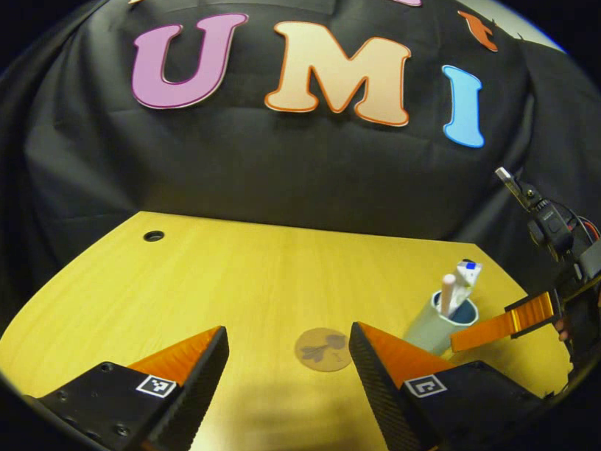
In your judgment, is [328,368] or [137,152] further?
[137,152]

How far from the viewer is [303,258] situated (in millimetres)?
531

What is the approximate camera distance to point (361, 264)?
534 millimetres

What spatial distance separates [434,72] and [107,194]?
1038 millimetres

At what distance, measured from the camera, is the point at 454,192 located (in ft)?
2.12

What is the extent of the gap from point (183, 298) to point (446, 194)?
776 millimetres

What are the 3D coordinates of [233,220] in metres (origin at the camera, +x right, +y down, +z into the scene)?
(-0.194, -0.016, 0.660)

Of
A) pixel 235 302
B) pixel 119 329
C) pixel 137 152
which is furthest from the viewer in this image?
pixel 137 152

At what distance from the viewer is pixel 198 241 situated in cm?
53.2

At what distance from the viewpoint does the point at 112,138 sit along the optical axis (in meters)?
0.47

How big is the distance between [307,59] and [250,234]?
20.77 inches

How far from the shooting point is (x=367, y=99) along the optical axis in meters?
0.49

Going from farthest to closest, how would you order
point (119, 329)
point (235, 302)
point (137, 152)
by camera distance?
1. point (137, 152)
2. point (235, 302)
3. point (119, 329)

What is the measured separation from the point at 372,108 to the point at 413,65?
0.671 ft

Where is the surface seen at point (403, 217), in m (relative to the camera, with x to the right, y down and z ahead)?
(0.323, -0.031, 0.685)

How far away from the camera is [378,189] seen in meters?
0.63

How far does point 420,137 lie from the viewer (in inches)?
21.55

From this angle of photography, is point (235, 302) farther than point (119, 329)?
Yes

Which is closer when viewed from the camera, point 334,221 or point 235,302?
point 235,302

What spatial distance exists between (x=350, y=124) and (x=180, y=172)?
46.8cm

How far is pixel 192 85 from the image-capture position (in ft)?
1.42

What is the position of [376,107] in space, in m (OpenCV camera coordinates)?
(0.194, -0.337, 0.503)

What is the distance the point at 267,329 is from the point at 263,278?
0.14 m
